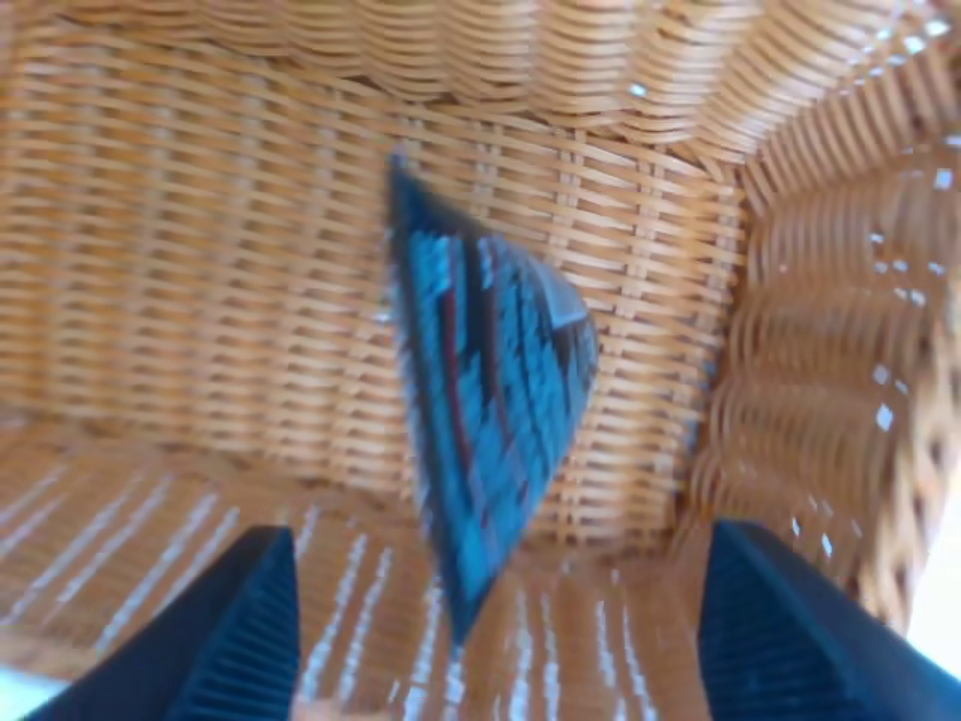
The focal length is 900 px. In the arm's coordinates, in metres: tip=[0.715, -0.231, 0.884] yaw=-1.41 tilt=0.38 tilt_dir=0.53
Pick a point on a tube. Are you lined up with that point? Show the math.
Tube: pixel (490, 404)
Spot straight below the gripper: (541, 514)
Offset right in the picture: about -0.008 m
Offset up in the picture: about 0.023 m
Picture right, in the arm's axes = (cos(yaw), sin(yaw)) = (cos(-1.41), sin(-1.41)) = (0.160, -0.987)
Picture up, in the arm's axes = (-sin(yaw), cos(yaw)) = (0.987, 0.160)
Move = offset right * picture right + offset up * picture up = -0.008 * (0.160, -0.987) + 0.023 * (0.987, 0.160) = (0.021, 0.012) m
Target = tip + move = (0.715, -0.231) + (0.021, 0.012) = (0.736, -0.219) m
Length of the move = sqrt(0.021^2 + 0.012^2) = 0.024 m
Lined up (within 0.02 m)? 0.024 >= 0.02, so no
